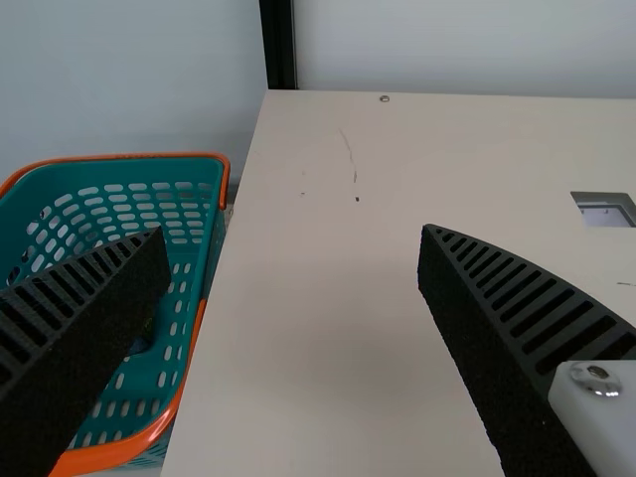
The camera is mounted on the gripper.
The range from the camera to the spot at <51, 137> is 692 millimetres.
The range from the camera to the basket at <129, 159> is 533 millimetres.
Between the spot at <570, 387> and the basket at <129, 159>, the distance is 574 millimetres.
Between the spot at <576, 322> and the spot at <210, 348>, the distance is 272 millimetres.
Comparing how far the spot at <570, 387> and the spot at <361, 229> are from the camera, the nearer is the spot at <570, 387>.
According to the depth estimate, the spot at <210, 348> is 301 millimetres from the camera.
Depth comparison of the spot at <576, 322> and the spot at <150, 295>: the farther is the spot at <150, 295>.
